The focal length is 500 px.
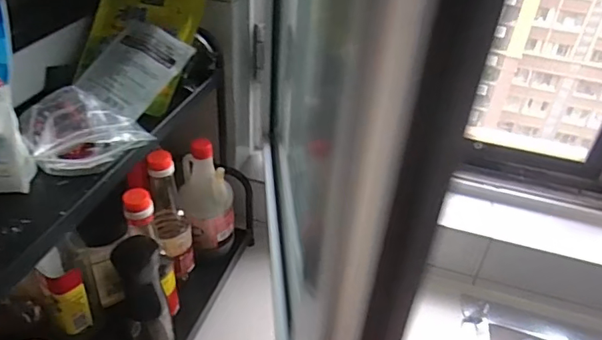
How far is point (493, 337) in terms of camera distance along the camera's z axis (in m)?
0.811

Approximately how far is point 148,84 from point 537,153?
2.273ft

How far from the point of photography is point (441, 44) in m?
0.208

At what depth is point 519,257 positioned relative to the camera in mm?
833

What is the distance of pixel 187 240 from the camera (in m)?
0.773

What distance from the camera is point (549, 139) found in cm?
89.2

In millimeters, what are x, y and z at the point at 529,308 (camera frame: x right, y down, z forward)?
(392, 238, 857)

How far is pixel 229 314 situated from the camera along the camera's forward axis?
0.787 metres

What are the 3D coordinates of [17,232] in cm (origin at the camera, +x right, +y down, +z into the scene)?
(-26.6, 5.9, 47.3)

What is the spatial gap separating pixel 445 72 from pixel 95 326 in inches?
26.88

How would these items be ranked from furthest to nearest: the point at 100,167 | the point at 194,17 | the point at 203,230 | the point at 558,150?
the point at 558,150, the point at 203,230, the point at 194,17, the point at 100,167

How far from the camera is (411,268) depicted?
11.71 inches

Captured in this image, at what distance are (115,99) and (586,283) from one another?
0.769 meters

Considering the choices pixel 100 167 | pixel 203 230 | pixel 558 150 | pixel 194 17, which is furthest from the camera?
pixel 558 150

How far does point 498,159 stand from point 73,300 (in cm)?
73.9

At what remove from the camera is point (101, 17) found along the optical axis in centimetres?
69.8

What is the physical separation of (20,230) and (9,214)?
0.033 metres

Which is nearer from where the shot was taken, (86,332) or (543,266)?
(86,332)

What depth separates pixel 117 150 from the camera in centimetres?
55.6

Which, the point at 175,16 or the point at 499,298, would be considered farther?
the point at 499,298

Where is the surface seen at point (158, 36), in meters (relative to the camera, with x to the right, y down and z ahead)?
(-0.180, -0.168, 0.632)

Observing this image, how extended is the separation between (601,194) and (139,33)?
0.794 metres
